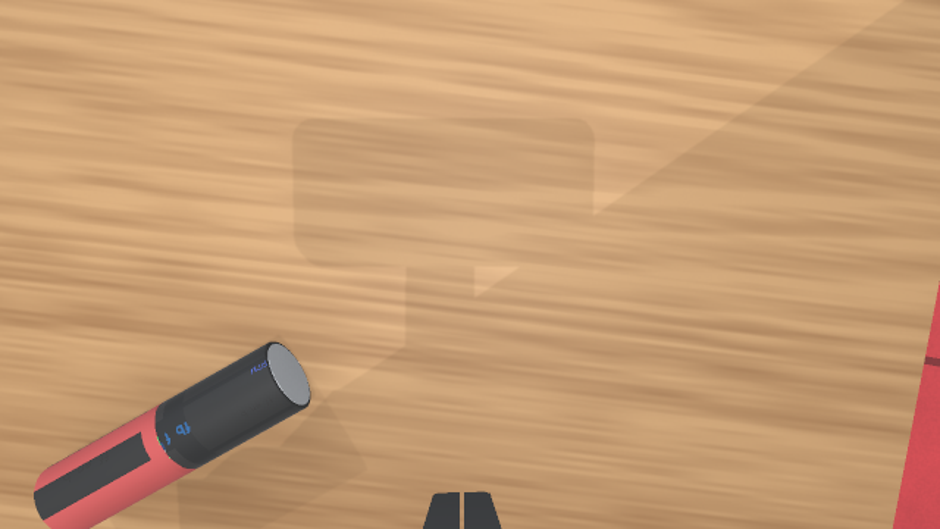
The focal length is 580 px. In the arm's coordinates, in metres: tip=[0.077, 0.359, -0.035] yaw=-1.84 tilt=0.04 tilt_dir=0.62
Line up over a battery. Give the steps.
Battery: at (172, 438)
Going straight down, the gripper lands at: (464, 458)
Offset right in the picture ≈ -0.066 m
Offset up in the picture ≈ 0.014 m
Picture right, in the arm's axes = (cos(yaw), sin(yaw)) = (cos(-1.84), sin(-1.84)) = (-0.266, -0.964)
Picture up, in the arm's axes = (-sin(yaw), cos(yaw)) = (0.964, -0.266)
Move = offset right * picture right + offset up * picture up = -0.066 * (-0.266, -0.964) + 0.014 * (0.964, -0.266) = (0.031, 0.060) m
New position = tip + move = (0.077, 0.359) + (0.031, 0.060) = (0.108, 0.419) m
Distance to move = sqrt(0.031^2 + 0.060^2) = 0.068 m
Already lined up (within 0.02 m)? 0.068 >= 0.02, so no
